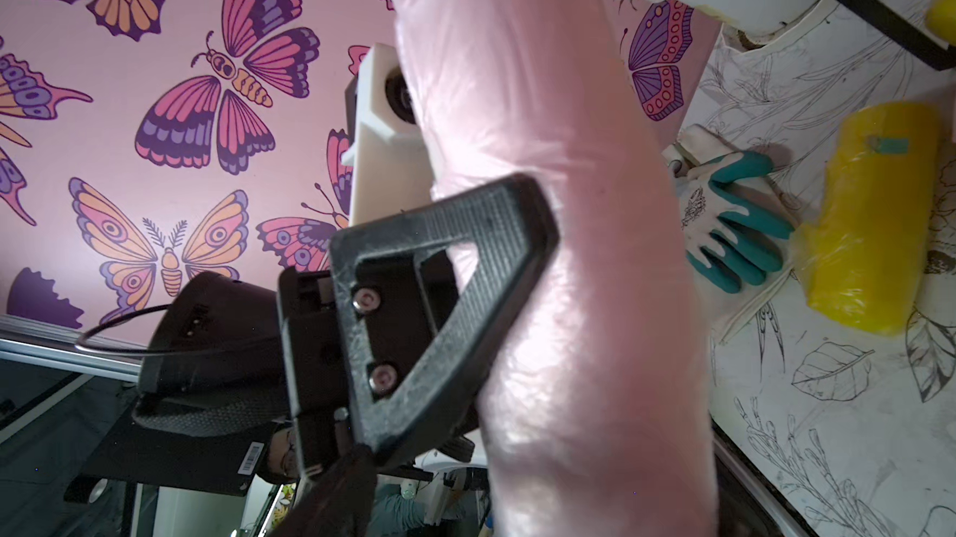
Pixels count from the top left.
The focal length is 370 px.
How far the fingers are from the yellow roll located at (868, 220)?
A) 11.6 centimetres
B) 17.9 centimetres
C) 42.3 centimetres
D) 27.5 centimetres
D) 27.5 centimetres

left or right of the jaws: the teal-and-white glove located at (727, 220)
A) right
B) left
A) right

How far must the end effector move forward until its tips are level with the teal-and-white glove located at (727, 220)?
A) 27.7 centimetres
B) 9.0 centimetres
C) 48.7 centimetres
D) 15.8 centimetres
A) 27.7 centimetres

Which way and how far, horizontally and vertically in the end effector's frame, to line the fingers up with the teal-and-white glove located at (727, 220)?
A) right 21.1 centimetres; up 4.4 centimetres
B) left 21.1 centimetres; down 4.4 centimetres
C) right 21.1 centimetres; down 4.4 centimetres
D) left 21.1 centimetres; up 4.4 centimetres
C) right 21.1 centimetres; down 4.4 centimetres

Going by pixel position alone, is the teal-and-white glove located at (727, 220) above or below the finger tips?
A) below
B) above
B) above

